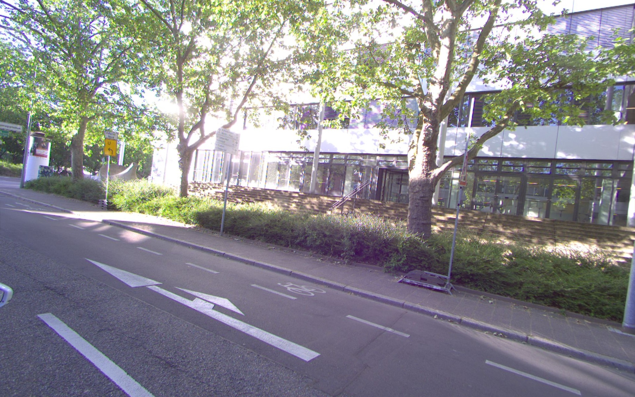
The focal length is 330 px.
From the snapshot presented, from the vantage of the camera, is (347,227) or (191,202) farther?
(191,202)

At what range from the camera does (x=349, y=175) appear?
24.6m

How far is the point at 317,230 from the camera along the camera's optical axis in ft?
32.0

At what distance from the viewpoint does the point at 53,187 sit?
19.6 m

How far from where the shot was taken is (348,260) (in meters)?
8.83

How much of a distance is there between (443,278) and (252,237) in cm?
624

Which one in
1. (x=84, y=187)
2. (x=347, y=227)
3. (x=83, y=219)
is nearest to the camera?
(x=347, y=227)

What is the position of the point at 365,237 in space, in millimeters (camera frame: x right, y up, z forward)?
(1262, -782, 8769)

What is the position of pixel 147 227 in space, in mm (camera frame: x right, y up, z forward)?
(-6061, -679, 11518)

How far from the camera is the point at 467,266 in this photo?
7547 millimetres

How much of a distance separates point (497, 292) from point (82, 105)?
2034 centimetres

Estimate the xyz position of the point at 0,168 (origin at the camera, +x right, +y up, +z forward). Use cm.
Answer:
(-3857, 458, 3957)

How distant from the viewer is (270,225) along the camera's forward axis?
10.9m

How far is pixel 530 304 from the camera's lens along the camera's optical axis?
263 inches

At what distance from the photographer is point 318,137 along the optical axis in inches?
803

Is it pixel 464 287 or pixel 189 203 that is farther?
pixel 189 203

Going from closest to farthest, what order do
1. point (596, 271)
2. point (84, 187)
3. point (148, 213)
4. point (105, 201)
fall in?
point (596, 271)
point (148, 213)
point (105, 201)
point (84, 187)

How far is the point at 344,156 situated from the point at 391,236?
21324mm

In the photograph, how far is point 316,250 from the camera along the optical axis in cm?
955

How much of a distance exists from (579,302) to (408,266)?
3.37 m

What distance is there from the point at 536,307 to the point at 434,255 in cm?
219

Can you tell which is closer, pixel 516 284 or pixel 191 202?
pixel 516 284

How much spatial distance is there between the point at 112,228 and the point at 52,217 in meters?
2.41
